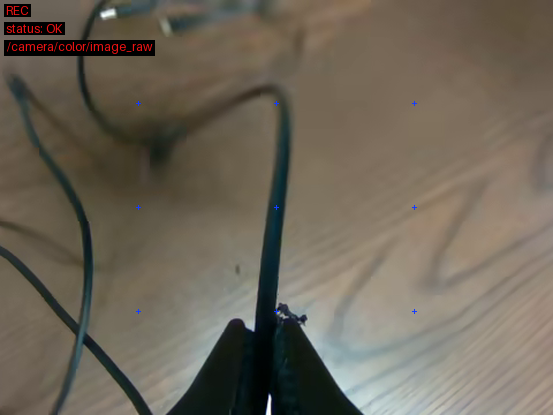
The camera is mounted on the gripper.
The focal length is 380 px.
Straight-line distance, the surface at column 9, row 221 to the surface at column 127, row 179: 8.9 cm.
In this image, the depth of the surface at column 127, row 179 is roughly 28.4 cm.
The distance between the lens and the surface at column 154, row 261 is 27.8 cm.
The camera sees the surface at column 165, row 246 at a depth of 28.1 cm.
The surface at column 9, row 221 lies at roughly 26.5 cm from the camera.
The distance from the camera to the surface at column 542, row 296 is 32.5 cm.
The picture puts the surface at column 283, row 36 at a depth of 32.5 cm.
